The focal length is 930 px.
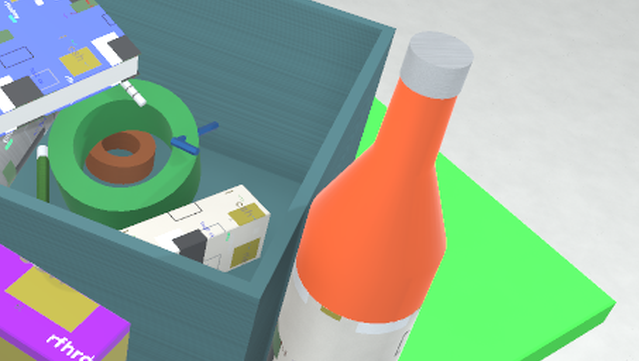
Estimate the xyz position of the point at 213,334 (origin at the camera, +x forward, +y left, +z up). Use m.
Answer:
(0.502, 0.057, -0.084)

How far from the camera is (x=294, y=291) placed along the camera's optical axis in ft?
1.733

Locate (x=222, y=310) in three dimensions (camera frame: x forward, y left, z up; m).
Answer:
(0.488, 0.051, -0.069)

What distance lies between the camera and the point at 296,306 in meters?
0.527

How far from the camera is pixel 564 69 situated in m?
2.453

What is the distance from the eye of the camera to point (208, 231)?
2.196 ft

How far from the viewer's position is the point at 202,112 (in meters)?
0.792

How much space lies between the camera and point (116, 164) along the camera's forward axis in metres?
0.747

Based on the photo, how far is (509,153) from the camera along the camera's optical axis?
83.94 inches

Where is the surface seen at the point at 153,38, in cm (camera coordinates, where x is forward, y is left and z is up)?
(76.2, 13.7, 11.7)

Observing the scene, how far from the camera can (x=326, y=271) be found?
1.619ft

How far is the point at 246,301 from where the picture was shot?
0.478 meters
